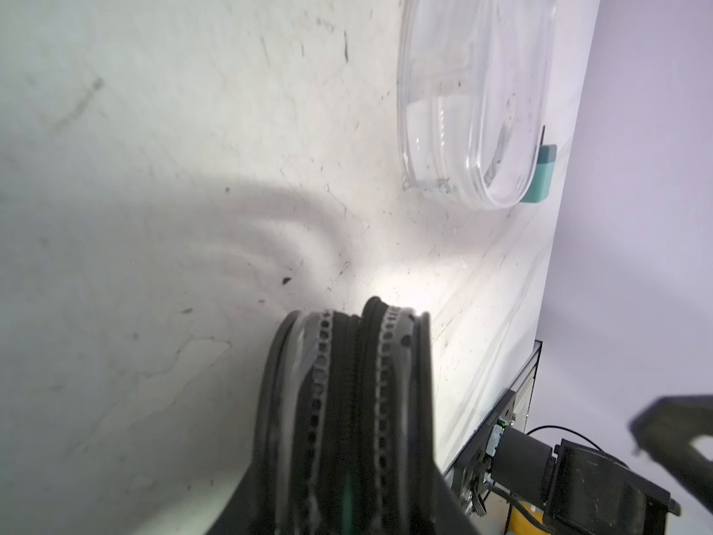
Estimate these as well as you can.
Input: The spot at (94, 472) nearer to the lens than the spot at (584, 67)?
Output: yes
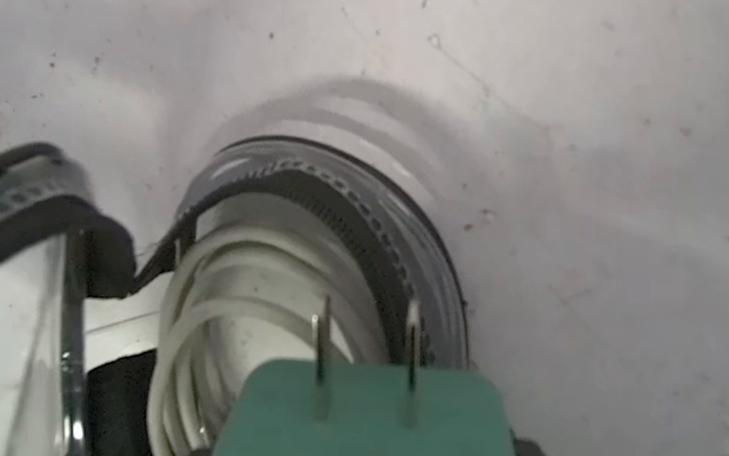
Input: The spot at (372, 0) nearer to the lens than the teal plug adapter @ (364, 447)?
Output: no
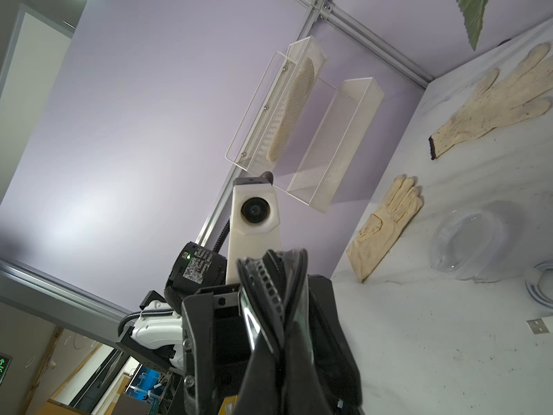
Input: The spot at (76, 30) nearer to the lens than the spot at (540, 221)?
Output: no
